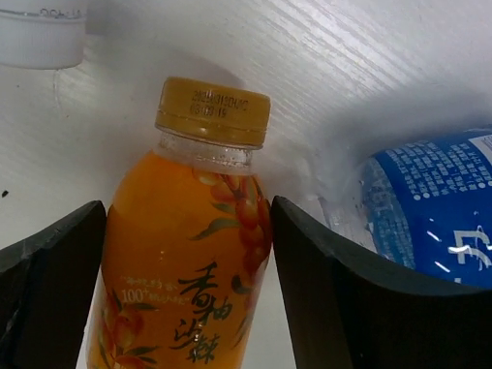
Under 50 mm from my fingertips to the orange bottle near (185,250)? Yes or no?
Yes.

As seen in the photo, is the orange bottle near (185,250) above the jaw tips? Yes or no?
No.

